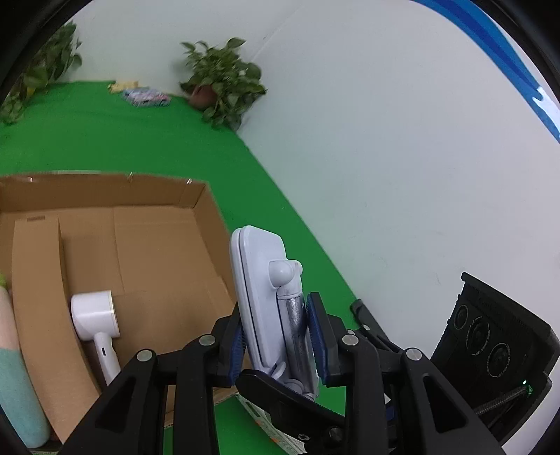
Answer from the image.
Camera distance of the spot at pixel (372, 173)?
60.1 centimetres
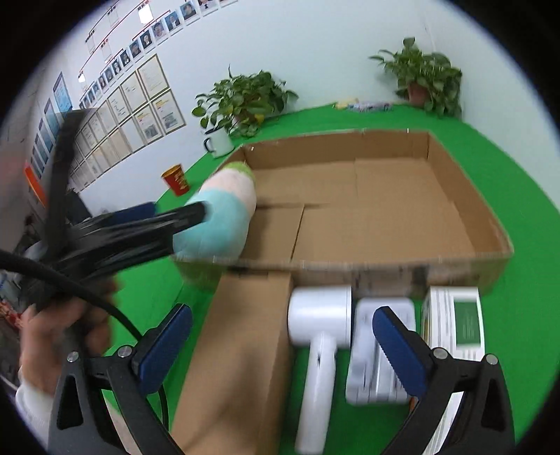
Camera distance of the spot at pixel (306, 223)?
34.1 centimetres
